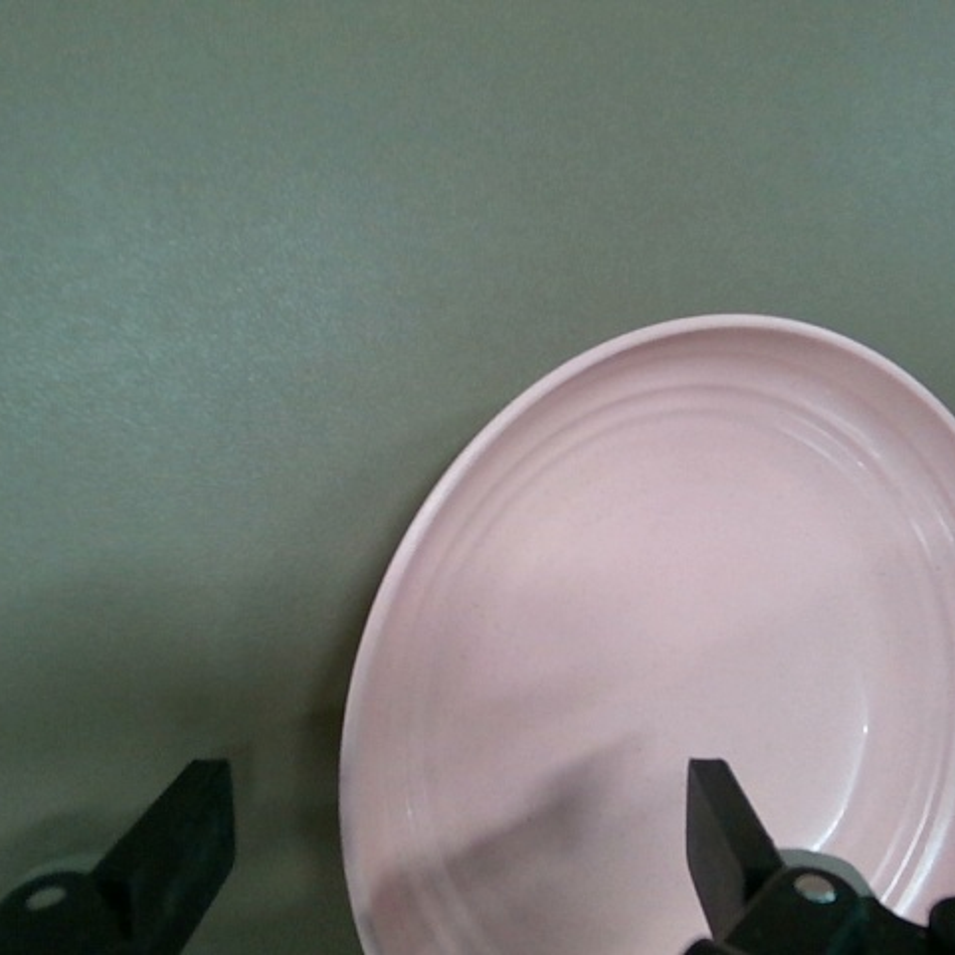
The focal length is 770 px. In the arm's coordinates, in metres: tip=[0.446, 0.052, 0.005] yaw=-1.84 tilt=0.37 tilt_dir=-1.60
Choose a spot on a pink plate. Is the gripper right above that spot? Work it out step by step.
Pink plate: pixel (727, 542)
Spot straight below the gripper: (447, 761)
Offset right in the image ≈ 0.079 m
Offset up in the image ≈ 0.046 m
Image right, in the arm's axes = (cos(yaw), sin(yaw)) = (cos(-1.84), sin(-1.84)) = (-0.266, -0.964)
Image up, in the arm's axes = (-sin(yaw), cos(yaw)) = (0.964, -0.266)
Move = offset right × image right + offset up × image up = 0.079 × (-0.266, -0.964) + 0.046 × (0.964, -0.266) = (0.023, -0.088) m
Goal = tip + move = (0.446, 0.052) + (0.023, -0.088) = (0.469, -0.036) m
Length of the move = √(0.023² + (-0.088)²) = 0.091 m
Lined up (within 0.02 m)? 0.091 ≥ 0.02, so no
